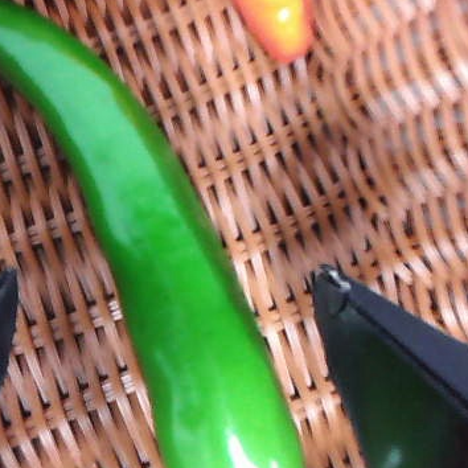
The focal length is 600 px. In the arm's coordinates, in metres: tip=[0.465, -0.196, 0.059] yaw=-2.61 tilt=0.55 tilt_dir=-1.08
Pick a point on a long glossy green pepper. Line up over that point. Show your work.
Long glossy green pepper: pixel (147, 232)
Where the gripper would land: (168, 287)
Gap right in the image ≈ -0.005 m
Gap up in the image ≈ 0.012 m
Image right, in the arm's axes = (cos(yaw), sin(yaw)) = (cos(-2.61), sin(-2.61)) = (-0.862, -0.507)
Image up, in the arm's axes = (-sin(yaw), cos(yaw)) = (0.507, -0.862)
Move = gap right · image right + gap up · image up = -0.005 · (-0.862, -0.507) + 0.012 · (0.507, -0.862) = (0.010, -0.008) m
Target = tip + move = (0.465, -0.196) + (0.010, -0.008) = (0.475, -0.204) m
Length of the move = √(0.010² + (-0.008)²) = 0.013 m
Lined up to begin with (within 0.02 m)? 0.013 < 0.02, so yes
